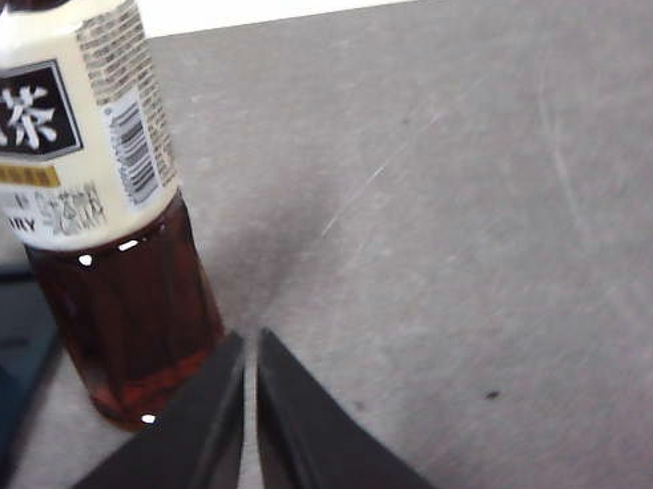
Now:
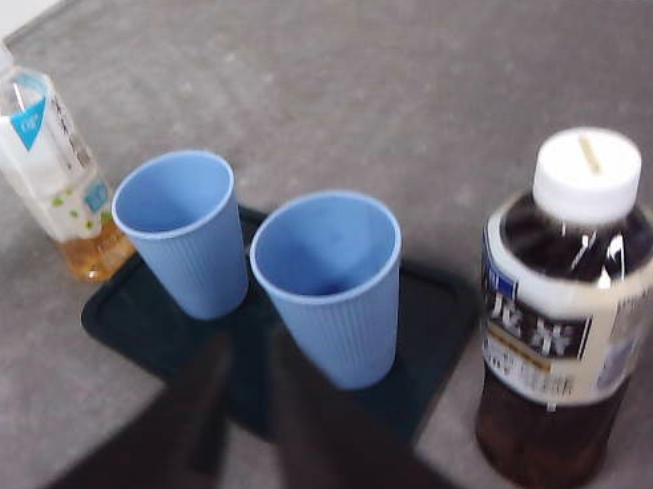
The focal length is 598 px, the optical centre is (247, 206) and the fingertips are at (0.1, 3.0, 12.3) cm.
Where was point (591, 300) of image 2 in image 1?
[41, 32]
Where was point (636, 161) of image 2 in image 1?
out of view
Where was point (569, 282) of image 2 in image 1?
[6, 13]
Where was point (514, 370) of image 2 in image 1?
[36, 216]
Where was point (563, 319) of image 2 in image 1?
[23, 73]
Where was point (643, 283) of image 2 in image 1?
[98, 5]
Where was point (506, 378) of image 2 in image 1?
[38, 240]
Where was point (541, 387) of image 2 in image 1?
[69, 220]
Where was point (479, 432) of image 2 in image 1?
[92, 395]
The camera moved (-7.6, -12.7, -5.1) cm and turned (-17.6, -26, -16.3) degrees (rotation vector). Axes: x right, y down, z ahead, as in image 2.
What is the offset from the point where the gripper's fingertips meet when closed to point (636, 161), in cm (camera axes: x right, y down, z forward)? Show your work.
In image 1: out of view, so can't triangulate
Depth by eye ≈ 19.7 cm
Right of the camera = (x - centre x) · depth / focal length = (636 - 247) · 19.7 / 598 = 12.8 cm
Down from the camera = (y - centre y) · depth / focal length = (161 - 206) · 19.7 / 598 = -1.5 cm
Offset = (right, down, depth) - fingertips = (12.8, -1.5, 19.7) - (0.1, 3.0, 12.3) = (12.7, -4.5, 7.4) cm
Between the fingers? no
